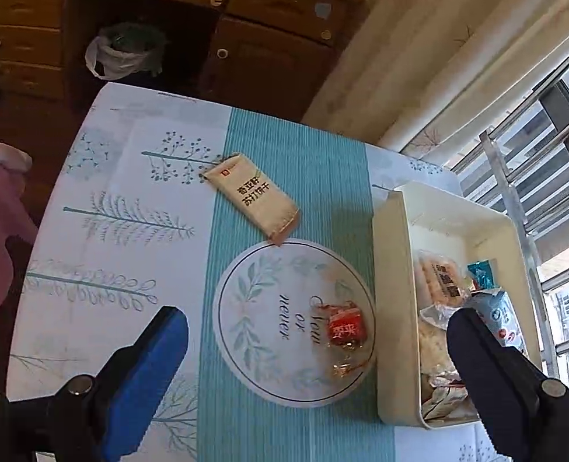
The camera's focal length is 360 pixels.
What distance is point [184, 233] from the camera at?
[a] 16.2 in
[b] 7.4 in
a
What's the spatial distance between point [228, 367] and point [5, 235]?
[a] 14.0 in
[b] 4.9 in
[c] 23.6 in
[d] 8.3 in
c
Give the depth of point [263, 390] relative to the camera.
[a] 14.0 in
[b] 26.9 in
a
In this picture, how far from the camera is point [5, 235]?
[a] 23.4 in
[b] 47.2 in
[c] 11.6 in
a
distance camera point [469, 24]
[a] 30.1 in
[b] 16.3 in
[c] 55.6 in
b
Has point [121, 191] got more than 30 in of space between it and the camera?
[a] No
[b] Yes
a
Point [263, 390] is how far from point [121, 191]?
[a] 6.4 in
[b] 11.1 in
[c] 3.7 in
b
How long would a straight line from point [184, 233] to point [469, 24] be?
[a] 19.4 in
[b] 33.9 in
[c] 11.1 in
a
